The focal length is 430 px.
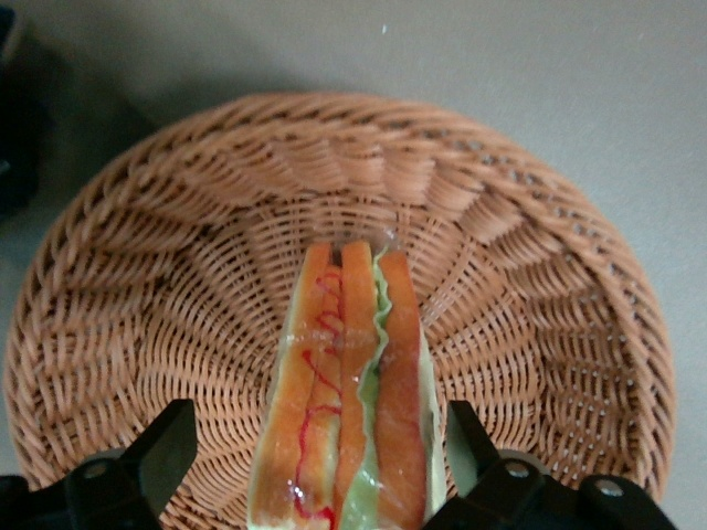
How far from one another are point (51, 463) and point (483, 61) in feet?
0.921

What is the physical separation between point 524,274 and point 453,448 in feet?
0.306

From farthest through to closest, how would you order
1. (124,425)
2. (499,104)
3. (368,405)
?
(124,425) → (499,104) → (368,405)

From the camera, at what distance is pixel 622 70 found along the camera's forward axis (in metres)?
0.195

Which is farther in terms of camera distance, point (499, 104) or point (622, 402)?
point (499, 104)

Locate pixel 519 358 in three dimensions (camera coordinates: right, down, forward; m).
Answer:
(0.082, 0.044, 0.216)

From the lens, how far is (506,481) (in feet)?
0.331

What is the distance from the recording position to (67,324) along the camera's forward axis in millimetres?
193

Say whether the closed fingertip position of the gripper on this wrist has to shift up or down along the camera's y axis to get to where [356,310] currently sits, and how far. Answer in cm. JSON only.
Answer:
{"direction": "up", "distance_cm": 3.8}

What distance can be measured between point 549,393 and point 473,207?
109 mm

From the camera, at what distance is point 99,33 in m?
0.201

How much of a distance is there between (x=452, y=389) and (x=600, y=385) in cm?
6.7

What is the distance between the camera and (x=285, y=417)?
128mm

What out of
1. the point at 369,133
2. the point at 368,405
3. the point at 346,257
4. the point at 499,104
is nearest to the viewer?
the point at 368,405

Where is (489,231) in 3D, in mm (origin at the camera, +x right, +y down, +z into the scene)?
(59, -18, 190)

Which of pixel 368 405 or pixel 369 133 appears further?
pixel 369 133

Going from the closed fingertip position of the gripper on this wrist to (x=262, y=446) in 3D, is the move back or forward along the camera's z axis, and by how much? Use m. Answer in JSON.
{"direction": "back", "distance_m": 0.040}

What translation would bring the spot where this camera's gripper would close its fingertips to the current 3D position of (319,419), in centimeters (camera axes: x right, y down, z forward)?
(0.1, -0.9, -3.9)

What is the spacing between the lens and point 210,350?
0.222m

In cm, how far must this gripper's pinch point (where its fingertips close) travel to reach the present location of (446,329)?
7.7

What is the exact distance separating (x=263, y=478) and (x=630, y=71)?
0.741ft

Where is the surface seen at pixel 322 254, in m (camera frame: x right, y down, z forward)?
(-0.015, -0.007, 0.186)

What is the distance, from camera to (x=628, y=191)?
0.685ft

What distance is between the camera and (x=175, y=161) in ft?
0.530

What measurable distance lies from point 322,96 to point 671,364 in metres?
0.169

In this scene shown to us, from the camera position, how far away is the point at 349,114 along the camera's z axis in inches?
6.07

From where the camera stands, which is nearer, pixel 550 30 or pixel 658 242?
pixel 550 30
